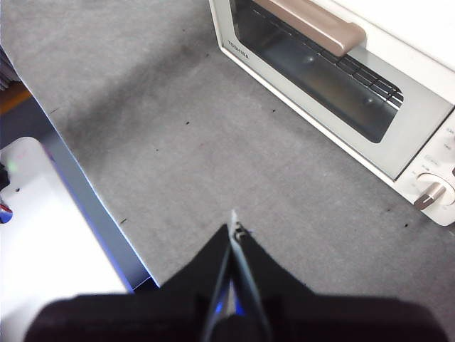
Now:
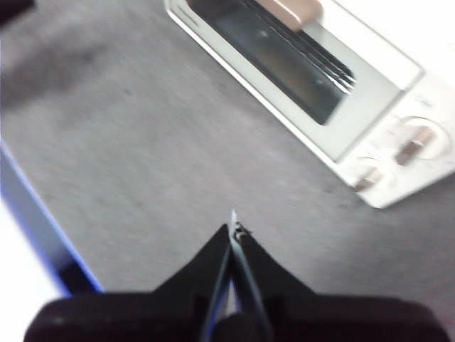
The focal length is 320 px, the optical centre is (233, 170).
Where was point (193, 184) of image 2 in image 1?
[250, 206]
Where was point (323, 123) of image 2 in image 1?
[377, 141]
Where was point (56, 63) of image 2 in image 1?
[128, 103]
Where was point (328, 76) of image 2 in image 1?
[378, 95]
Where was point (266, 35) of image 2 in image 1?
[313, 60]
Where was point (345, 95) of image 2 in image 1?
[396, 112]
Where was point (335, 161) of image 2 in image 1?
[392, 178]
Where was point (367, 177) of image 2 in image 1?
[428, 193]
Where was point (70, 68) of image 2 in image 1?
[139, 106]
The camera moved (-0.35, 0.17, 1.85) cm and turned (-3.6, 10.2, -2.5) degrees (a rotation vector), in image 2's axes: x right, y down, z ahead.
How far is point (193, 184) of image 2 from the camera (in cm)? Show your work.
In image 1: (250, 206)
Lens distortion: small
Without the rotation = (250, 206) rotated by (3.6, -10.2, 2.5) degrees = (192, 185)
Disparity in x = 192 - 193 = -1 px, too small to triangulate
Estimated depth ≈ 37.3 cm
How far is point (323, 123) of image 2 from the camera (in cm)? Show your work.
In image 1: (377, 141)
Lens distortion: small
Without the rotation = (377, 141) rotated by (3.6, -10.2, 2.5) degrees = (315, 128)
Disparity in x = 315 - 323 = -8 px, too small to triangulate
Estimated depth ≈ 31.6 cm
